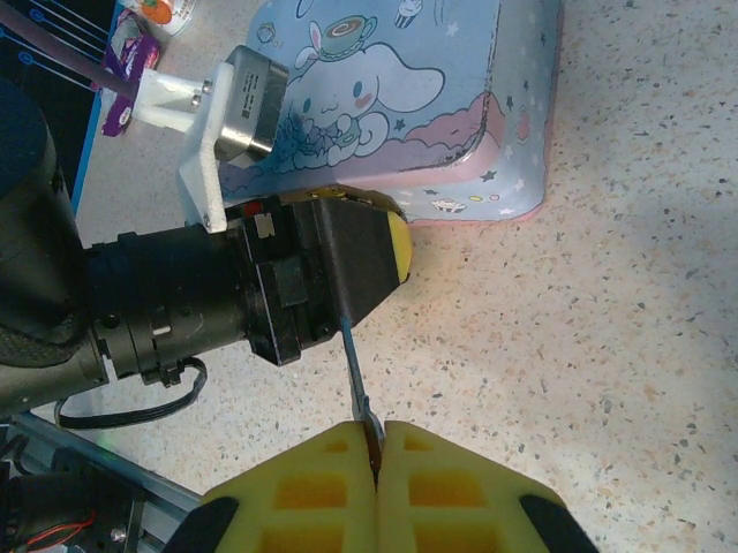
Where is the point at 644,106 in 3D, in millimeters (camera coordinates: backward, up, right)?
(-198, 78, 121)

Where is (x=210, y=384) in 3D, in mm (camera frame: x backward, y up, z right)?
(-357, -82, -127)

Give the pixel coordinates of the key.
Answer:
[353, 360]

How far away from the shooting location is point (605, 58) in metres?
0.213

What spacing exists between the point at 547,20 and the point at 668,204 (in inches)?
3.99

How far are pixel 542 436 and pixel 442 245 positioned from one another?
10.8cm

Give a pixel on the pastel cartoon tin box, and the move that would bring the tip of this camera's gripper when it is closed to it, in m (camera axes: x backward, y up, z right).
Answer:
[438,104], offset (-0.079, 0.102, 0.025)

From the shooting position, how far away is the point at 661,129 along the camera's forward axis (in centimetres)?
19.2

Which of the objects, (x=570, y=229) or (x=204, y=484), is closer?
(x=570, y=229)

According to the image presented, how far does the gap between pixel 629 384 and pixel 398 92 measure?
152 mm

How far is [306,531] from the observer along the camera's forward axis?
5.9 centimetres

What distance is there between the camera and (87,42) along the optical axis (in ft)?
2.418

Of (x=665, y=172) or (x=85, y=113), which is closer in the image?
(x=665, y=172)

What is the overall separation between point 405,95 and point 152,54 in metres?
0.503

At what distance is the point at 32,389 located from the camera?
0.150 metres

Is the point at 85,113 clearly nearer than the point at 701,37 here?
No

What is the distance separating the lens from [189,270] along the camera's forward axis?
17.6cm

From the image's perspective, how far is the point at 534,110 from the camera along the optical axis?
192 millimetres

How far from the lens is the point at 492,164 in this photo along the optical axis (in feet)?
0.552
